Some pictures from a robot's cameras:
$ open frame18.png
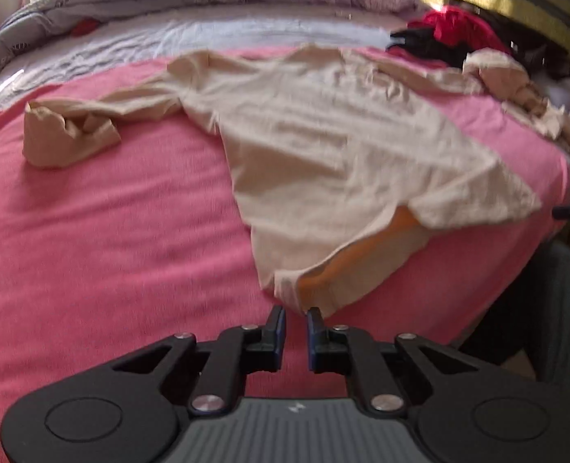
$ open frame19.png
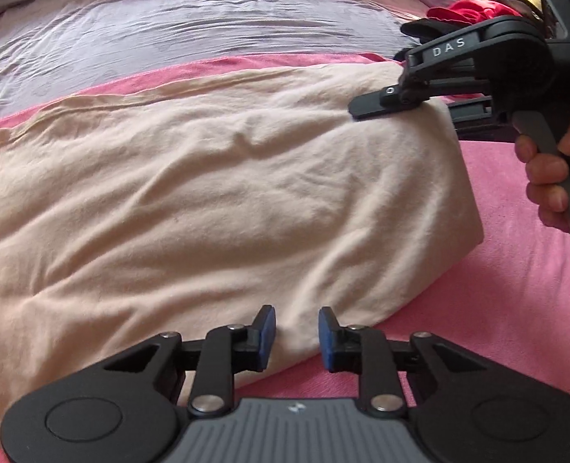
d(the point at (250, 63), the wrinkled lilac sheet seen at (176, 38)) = 12cm.
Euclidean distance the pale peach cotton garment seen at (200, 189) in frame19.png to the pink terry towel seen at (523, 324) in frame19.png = 29cm.
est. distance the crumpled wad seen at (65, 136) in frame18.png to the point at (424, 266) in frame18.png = 39cm.
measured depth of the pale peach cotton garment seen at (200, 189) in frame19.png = 19cm.
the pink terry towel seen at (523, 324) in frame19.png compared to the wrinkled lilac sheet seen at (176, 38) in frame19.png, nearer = The pink terry towel.
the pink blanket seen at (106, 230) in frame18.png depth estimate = 23cm.
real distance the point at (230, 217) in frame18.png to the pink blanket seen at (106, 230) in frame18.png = 11cm.
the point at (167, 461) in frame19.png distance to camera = 4cm.
